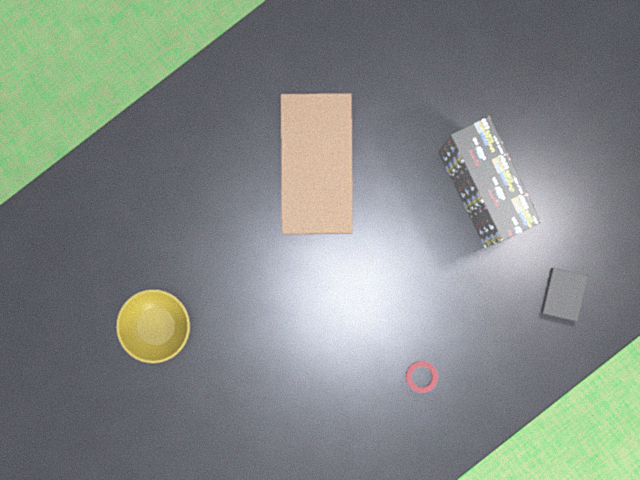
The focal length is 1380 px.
Estimate how far the bowl @ (153,326) lies from the box @ (488,183) in the physical scene.
~57 centimeters
teleop here, will the bowl fit between the pads at 6 centimeters open? Write 1 for yes and 0 for no.
0
From this vantage point, how far off is the bowl?
~210 centimeters
In the real world, how wide is the block @ (564,294)?
~6 centimeters
Let me know the depth of the block @ (564,294).
~208 centimeters
